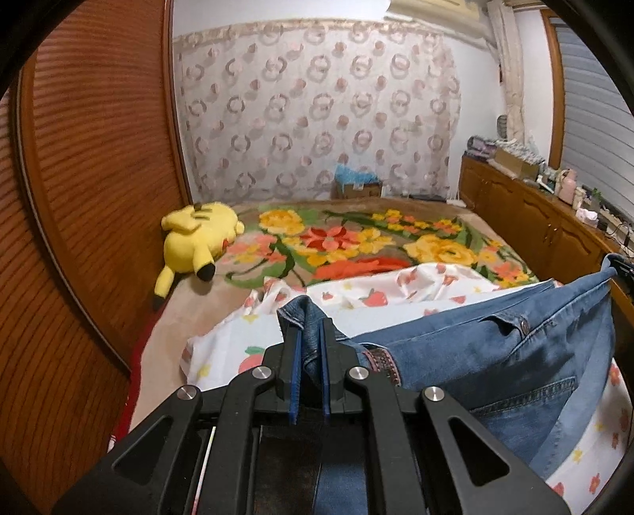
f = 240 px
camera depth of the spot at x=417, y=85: 132 centimeters.
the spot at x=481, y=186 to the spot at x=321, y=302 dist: 175 centimeters.
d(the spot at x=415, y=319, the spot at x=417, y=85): 188 centimeters.
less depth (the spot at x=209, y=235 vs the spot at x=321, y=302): The spot at x=321, y=302.
